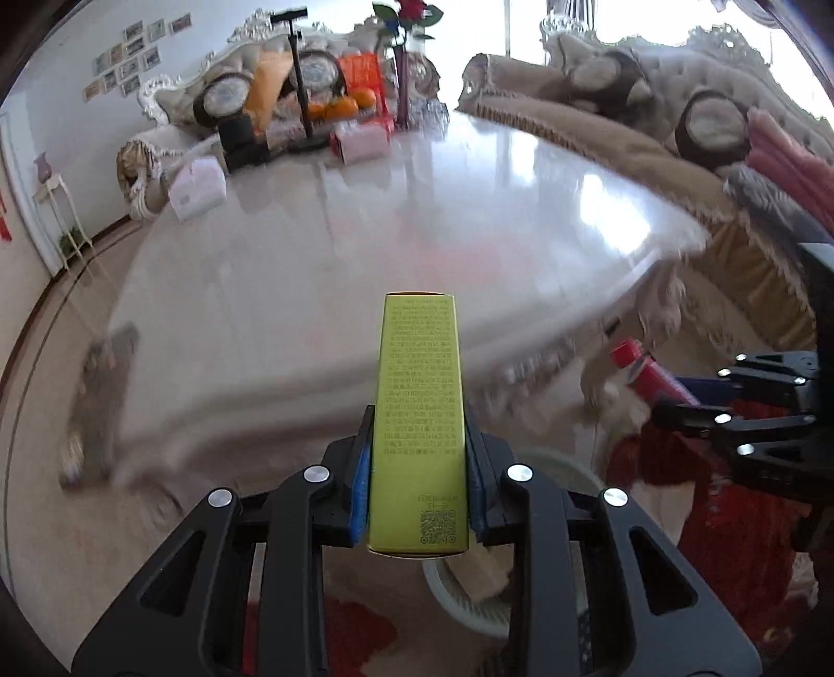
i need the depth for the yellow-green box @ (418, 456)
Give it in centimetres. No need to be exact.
Looks like 9 cm.
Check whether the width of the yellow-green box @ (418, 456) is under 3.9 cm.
yes
